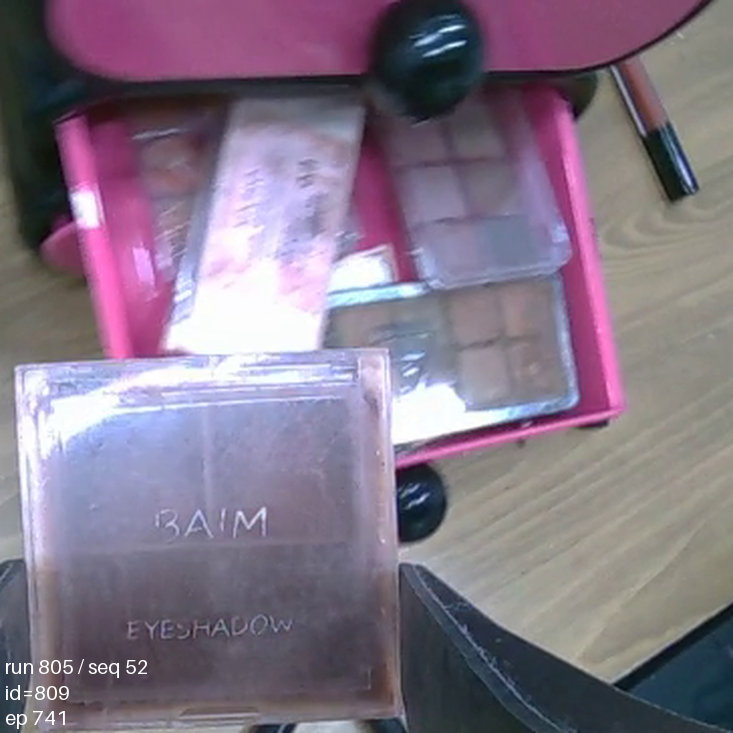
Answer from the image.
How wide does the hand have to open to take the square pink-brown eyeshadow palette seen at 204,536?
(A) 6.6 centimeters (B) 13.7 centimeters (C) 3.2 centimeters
(A)
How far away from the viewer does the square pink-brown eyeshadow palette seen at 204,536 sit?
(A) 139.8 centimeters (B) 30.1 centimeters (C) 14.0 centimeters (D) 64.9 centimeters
(C)
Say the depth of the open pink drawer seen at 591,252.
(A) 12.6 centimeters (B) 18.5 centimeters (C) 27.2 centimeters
(C)
